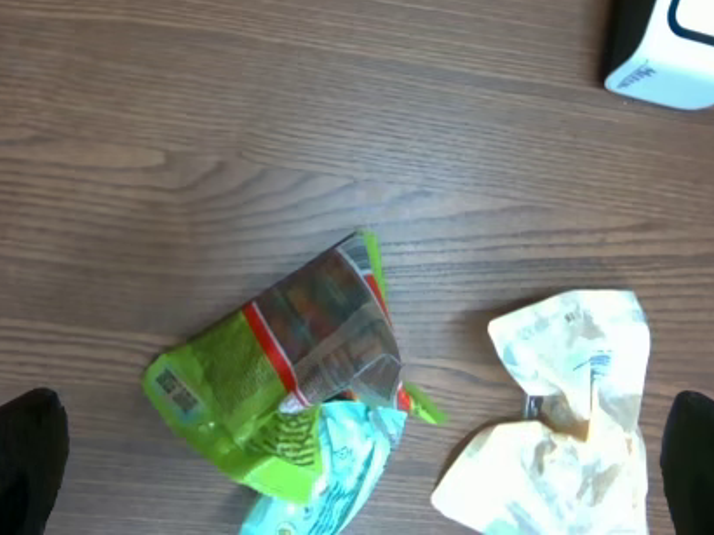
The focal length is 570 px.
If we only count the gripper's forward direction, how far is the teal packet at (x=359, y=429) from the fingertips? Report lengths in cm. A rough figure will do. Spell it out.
Eighteen centimetres
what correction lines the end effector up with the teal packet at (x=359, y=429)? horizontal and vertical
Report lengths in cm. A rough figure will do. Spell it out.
Right: zero centimetres, down: nineteen centimetres
